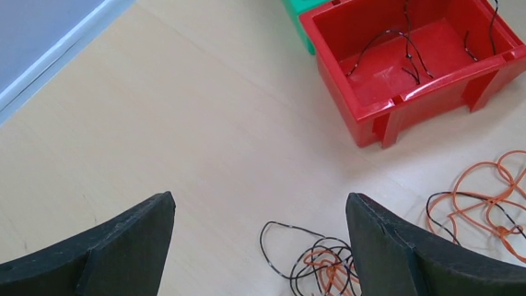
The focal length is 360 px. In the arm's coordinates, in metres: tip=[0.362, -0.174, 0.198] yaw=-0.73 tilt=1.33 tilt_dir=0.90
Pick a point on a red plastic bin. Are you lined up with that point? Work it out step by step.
Red plastic bin: at (331, 25)
Spot straight below the gripper: (310, 265)
Error right in the image: about 0.036 m
Error up in the image: about 0.198 m
Image right, in the arm's axes = (cos(yaw), sin(yaw)) = (cos(-0.73), sin(-0.73)) = (0.745, -0.667)
Image up, in the arm's axes = (-sin(yaw), cos(yaw)) = (0.667, 0.745)
Move = error right * image right + error up * image up = 0.036 * (0.745, -0.667) + 0.198 * (0.667, 0.745) = (0.159, 0.123) m
Target = tip + move = (0.362, -0.174) + (0.159, 0.123) = (0.521, -0.051) m
Distance to move = sqrt(0.159^2 + 0.123^2) = 0.201 m
Lined up (within 0.02 m)? 0.201 >= 0.02, so no
